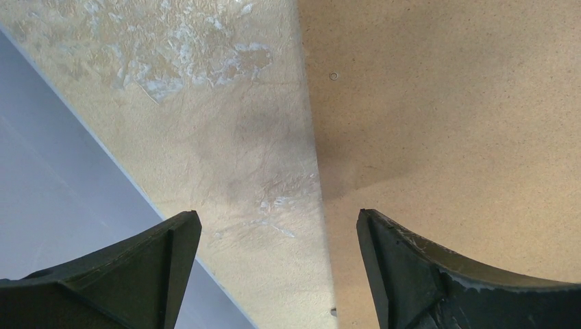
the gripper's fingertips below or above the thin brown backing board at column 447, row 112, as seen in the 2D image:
below
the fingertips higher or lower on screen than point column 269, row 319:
higher
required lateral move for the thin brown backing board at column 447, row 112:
right
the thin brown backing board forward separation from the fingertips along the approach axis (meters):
0.033
